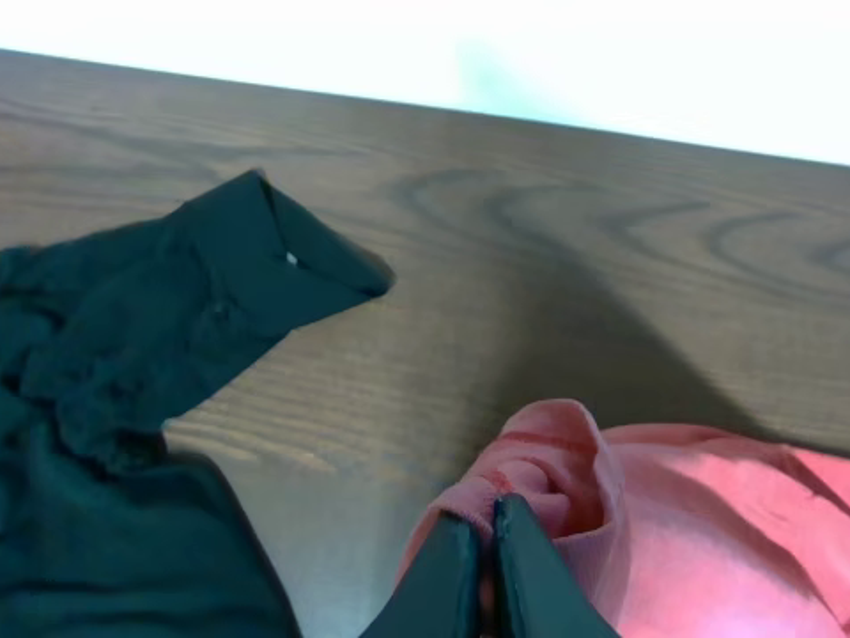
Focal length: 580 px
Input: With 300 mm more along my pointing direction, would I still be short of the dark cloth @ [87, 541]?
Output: No.
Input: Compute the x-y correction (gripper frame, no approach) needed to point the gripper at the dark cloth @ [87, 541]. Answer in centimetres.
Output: left 29.0; down 25.5
